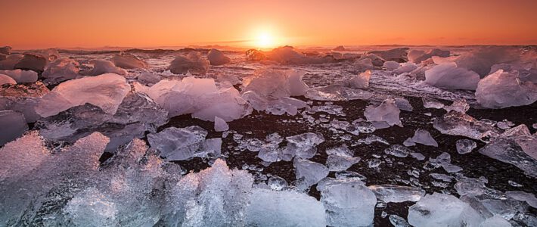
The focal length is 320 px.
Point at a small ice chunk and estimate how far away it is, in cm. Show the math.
Pixel: (85, 94)
Endpoints: (35, 107), (130, 86)
Span in the image = √((130 - 35)² + (107 - 86)²) = 97 px
True span ≈ 88.0 cm
Distance = focal length × true span / span in the image = 320 × 88.0 / 97 = 290.3 cm
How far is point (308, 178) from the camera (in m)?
2.122
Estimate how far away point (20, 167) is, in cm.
183.7
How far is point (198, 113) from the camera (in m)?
3.315
